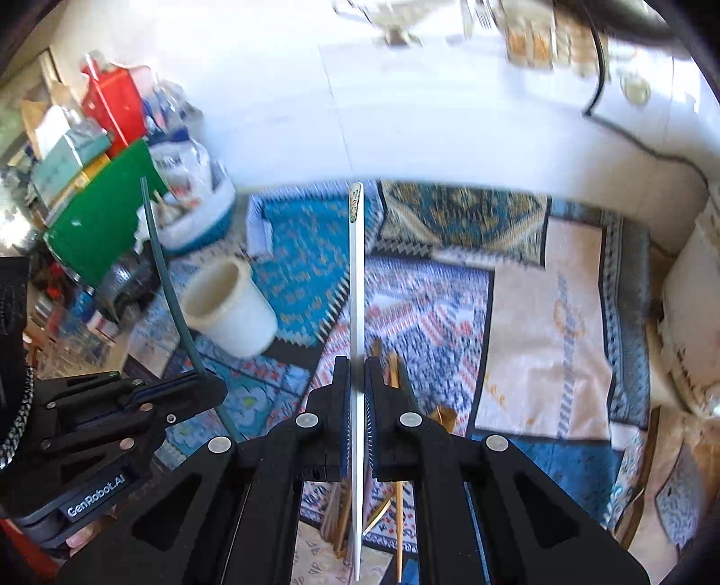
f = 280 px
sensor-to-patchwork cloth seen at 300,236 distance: 43 cm
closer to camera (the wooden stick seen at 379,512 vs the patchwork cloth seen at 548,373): the wooden stick
